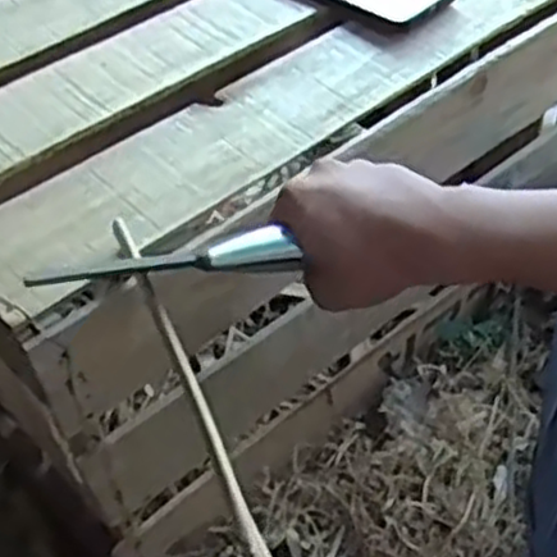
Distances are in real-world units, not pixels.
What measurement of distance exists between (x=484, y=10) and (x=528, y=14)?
1.36 inches

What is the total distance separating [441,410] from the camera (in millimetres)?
808

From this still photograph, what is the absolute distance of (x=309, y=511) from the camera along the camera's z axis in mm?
769

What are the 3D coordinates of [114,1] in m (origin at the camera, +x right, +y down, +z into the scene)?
(-0.133, -0.229, 0.748)

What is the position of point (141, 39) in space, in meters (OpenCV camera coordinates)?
(-0.105, -0.186, 0.704)

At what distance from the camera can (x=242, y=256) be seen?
0.507m

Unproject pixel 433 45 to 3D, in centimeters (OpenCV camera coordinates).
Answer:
(11.8, -17.6, 66.5)

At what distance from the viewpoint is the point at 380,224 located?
0.487 meters

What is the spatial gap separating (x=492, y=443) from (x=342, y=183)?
0.391 m

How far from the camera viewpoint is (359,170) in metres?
0.520

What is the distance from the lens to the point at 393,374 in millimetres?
838

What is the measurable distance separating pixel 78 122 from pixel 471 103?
28.9 centimetres

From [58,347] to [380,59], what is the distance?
1.033 ft

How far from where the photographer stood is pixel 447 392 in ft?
2.739

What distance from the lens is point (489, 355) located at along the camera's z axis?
2.791 ft

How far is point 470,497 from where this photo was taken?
0.758 metres
